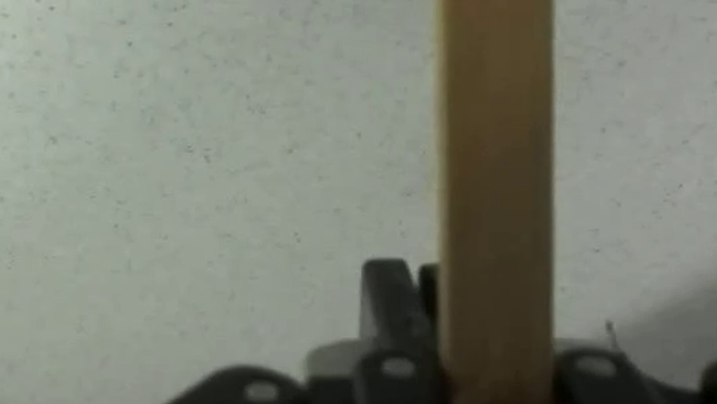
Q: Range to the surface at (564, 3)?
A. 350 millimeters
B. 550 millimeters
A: A
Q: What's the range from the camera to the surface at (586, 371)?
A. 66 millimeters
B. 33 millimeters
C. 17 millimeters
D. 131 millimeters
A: D
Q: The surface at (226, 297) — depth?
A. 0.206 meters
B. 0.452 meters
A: B
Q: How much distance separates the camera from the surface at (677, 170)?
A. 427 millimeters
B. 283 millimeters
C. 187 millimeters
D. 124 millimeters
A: A
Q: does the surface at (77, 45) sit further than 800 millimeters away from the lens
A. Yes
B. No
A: B
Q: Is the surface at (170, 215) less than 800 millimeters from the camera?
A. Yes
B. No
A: A
